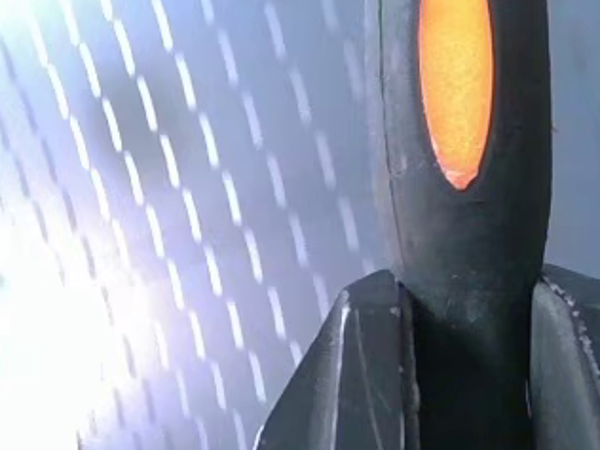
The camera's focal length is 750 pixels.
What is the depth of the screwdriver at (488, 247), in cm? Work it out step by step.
Physical size ≈ 2.0 cm
Opposite edges: (387, 251), (543, 246)
Apparent size = √((543 - 387)² + (251 - 246)²) = 156 px
Distance = focal length · physical size / apparent size = 750 · 2.0 / 156 = 9.6 cm
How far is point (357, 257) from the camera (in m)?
0.28
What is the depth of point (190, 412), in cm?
34.5
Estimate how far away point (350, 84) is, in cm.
25.5
